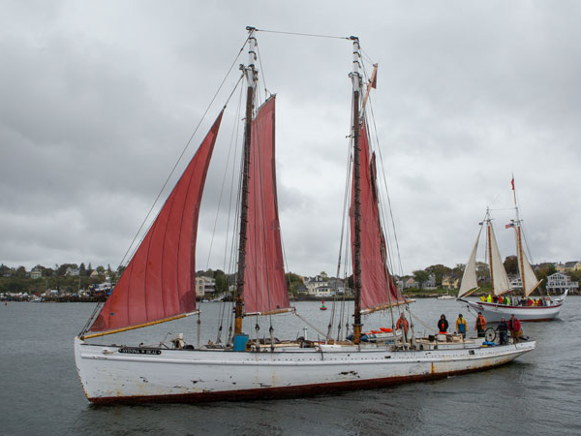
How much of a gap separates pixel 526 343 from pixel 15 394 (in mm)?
27593

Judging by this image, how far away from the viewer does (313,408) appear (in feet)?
55.1

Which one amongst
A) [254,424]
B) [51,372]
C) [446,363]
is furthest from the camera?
[51,372]

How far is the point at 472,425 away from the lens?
1537 centimetres

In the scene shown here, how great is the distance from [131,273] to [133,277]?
17 cm

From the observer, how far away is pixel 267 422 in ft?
49.9

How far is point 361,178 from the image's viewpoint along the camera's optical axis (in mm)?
23299

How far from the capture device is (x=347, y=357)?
18.3 metres

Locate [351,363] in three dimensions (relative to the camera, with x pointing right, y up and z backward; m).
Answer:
(2.56, -6.18, -18.36)

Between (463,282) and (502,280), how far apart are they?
7047mm

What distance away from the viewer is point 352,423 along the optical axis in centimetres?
1539

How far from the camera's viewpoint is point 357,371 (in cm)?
1853

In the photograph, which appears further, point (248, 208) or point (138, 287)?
point (248, 208)

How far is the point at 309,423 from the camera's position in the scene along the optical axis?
1529 centimetres

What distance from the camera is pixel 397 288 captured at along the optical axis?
2365 cm

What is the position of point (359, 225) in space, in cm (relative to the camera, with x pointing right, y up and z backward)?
(347, -36, -2169)

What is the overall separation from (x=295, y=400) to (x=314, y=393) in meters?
0.93

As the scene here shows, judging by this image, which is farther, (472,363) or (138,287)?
(472,363)

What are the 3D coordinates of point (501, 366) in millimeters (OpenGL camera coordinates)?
(11874, -8381, -24447)

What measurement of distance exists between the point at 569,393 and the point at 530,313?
41.2m

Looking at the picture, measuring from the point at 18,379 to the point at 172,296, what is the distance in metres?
14.4

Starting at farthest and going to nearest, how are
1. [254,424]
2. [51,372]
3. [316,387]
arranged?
[51,372]
[316,387]
[254,424]

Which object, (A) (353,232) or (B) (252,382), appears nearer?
(B) (252,382)
